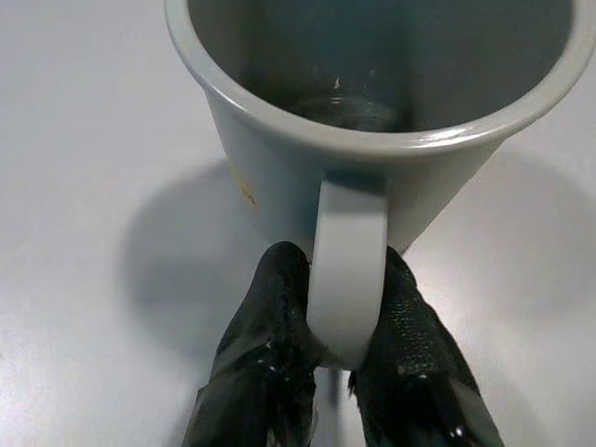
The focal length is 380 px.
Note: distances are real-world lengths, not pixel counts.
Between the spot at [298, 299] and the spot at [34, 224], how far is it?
0.128 m

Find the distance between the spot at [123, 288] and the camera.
0.134 m

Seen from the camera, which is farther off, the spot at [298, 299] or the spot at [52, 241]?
the spot at [52, 241]

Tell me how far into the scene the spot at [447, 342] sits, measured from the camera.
0.061 m

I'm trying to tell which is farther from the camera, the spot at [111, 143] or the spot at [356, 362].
the spot at [111, 143]

